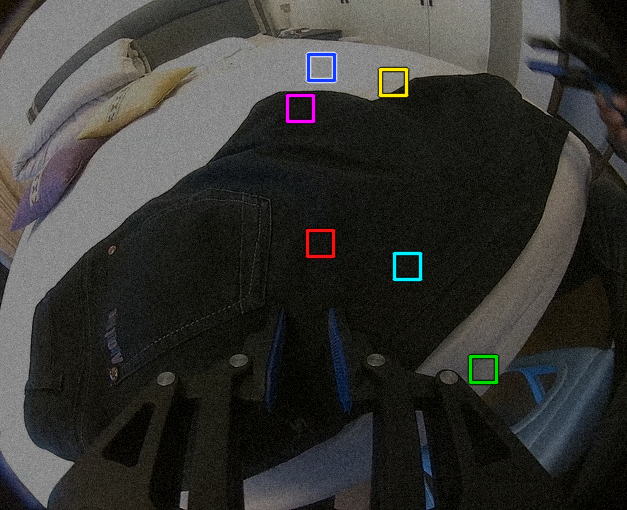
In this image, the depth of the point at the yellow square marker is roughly 31.1 cm.
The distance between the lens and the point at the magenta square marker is 20.5 cm.
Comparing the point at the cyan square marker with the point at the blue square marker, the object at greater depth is the point at the blue square marker.
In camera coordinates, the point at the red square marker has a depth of 13.4 cm.
